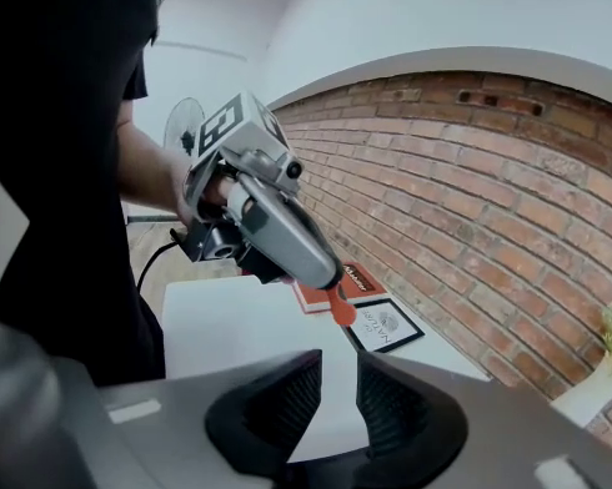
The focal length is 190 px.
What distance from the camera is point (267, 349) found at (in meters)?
0.317

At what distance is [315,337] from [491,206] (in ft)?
1.625

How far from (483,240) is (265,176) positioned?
18.48 inches

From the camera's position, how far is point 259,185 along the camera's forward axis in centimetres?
14.9

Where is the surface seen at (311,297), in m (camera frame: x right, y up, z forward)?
(0.011, -0.123, 0.427)

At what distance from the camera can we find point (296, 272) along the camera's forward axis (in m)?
0.129

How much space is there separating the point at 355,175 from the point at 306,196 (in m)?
0.402

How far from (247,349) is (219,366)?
0.188 ft

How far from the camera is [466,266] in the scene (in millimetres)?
354

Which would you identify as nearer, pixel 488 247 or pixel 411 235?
pixel 488 247

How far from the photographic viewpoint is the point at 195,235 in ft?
0.591

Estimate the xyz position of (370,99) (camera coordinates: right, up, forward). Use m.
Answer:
(0.233, 0.594, 0.635)

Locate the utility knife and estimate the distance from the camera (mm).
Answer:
(337, 306), 129 mm

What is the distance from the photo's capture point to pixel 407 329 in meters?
0.396

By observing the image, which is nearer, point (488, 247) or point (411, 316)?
point (488, 247)

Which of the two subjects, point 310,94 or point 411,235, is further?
point 310,94

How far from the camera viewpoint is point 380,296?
1.605 ft

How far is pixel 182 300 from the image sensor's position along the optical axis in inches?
14.91
